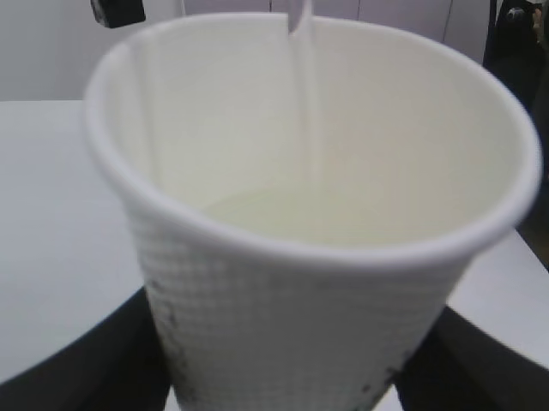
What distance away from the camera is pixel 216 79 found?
0.357ft

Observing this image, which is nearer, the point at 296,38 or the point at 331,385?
the point at 331,385

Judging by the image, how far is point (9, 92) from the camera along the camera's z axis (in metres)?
0.69

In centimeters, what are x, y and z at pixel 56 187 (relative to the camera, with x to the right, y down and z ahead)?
(-22.0, -0.5, 42.8)

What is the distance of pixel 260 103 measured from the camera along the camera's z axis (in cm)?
11.9

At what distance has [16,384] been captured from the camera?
0.223 ft

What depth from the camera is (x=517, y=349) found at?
27.7 centimetres

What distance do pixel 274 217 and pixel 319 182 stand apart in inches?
0.74

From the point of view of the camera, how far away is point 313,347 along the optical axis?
68 millimetres

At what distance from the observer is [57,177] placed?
442mm

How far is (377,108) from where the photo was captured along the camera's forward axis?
114mm

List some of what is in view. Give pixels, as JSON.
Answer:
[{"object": "water", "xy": [292, 218]}]

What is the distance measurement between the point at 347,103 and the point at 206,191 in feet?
0.16

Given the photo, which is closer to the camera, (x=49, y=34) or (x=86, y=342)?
(x=86, y=342)

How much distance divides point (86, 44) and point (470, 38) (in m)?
0.98

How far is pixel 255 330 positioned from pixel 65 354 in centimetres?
3.8

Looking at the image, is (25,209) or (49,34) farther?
(49,34)

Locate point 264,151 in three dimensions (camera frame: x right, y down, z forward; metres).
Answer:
(-0.003, -0.012, 0.127)
